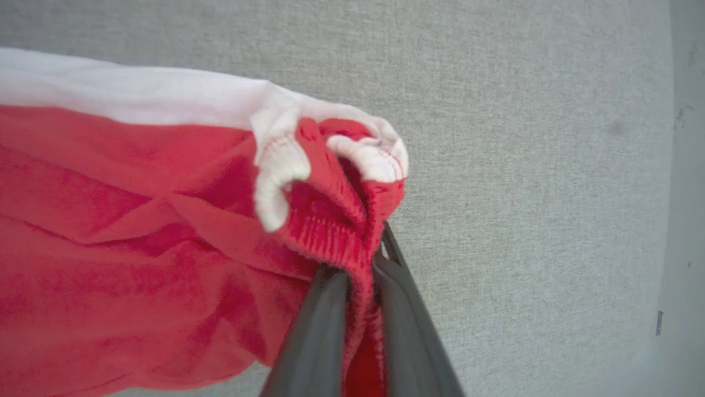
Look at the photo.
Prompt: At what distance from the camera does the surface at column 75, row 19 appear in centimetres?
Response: 10.0 centimeters

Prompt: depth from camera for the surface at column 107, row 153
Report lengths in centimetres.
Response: 10.3 centimeters

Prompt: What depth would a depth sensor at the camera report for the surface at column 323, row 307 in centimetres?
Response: 6.6 centimeters

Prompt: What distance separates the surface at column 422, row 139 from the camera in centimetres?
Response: 14.0 centimeters

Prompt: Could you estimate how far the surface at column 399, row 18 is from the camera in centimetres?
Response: 13.3 centimeters

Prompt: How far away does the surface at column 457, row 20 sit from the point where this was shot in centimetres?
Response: 14.2 centimeters

